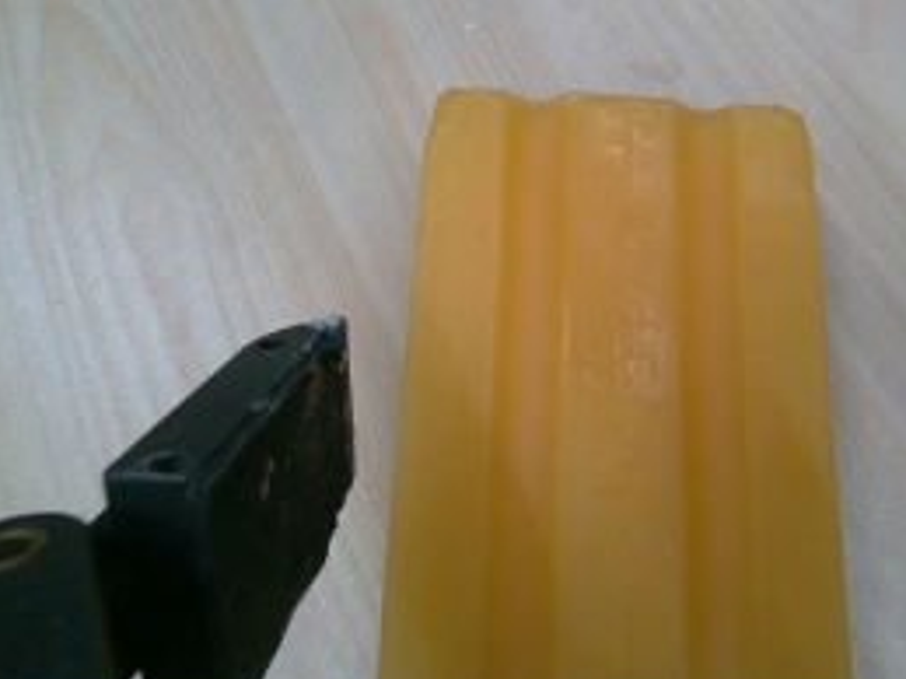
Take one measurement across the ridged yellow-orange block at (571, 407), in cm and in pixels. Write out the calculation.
Physical size: about 7.0 cm
Edge pixels: (404, 407), (827, 407)
Apparent size = 827 - 404 = 423 px
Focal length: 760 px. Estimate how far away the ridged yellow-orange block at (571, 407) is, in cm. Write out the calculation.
Distance = focal length * physical size / apparent size = 760 * 7.0 / 423 = 12.6 cm
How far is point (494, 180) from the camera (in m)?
0.133
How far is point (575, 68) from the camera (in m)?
0.175
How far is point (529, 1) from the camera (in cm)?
17.9
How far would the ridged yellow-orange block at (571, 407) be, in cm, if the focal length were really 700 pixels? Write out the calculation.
Distance = focal length * physical size / apparent size = 700 * 7.0 / 423 = 11.6 cm
